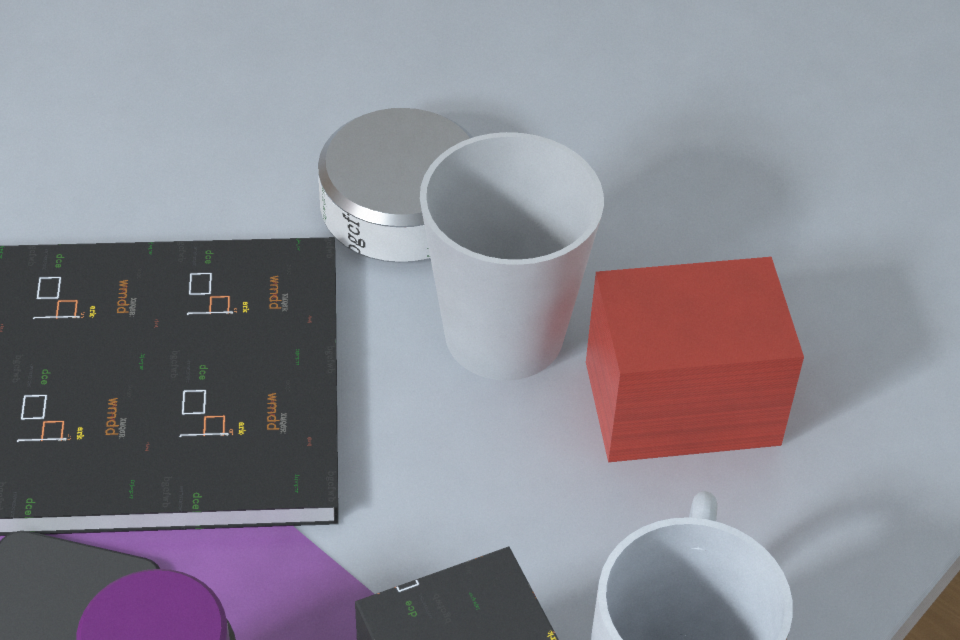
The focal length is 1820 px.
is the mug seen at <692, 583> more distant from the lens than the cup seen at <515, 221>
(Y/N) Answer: N
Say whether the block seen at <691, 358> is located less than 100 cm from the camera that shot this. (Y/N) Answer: Y
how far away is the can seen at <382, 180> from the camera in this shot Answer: 91.2 cm
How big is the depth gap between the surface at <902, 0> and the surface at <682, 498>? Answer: 23.5 cm
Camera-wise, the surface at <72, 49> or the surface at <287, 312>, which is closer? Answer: the surface at <287, 312>
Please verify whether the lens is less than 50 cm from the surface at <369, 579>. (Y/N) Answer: N
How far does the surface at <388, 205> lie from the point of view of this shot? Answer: 90.1 cm
